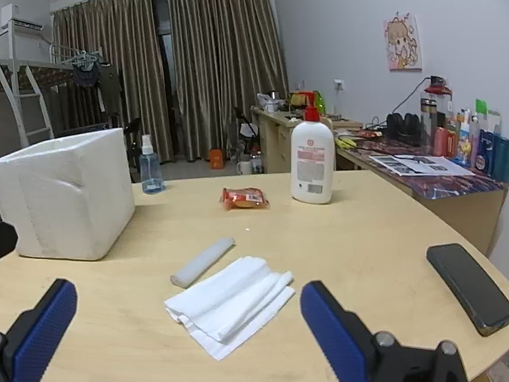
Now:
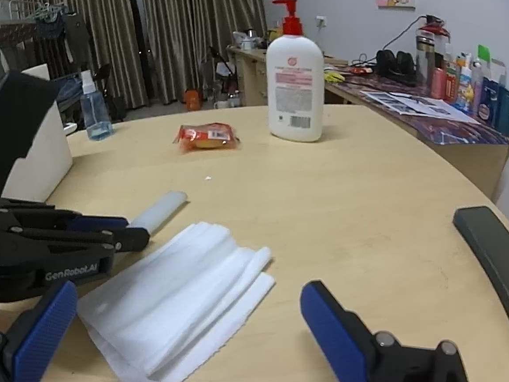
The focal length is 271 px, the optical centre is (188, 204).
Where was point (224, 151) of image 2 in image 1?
[257, 210]
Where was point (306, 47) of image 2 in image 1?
[321, 131]
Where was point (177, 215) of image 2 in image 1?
[227, 253]
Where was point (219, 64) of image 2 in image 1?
[243, 125]
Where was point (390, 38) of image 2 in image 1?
[400, 101]
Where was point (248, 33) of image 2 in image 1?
[271, 95]
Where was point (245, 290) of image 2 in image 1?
[276, 295]
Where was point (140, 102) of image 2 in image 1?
[165, 158]
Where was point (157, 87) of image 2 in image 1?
[183, 143]
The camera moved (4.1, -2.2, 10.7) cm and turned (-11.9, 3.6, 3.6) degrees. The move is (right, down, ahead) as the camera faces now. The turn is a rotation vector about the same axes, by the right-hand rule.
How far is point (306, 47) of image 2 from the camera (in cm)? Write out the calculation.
Match in image 1: (321, 131)
Lens distortion: too large to triangulate
Depth ≈ 26.6 cm
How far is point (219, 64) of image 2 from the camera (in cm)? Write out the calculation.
Match in image 1: (243, 125)
Lens distortion: too large to triangulate
Depth ≈ 265.5 cm
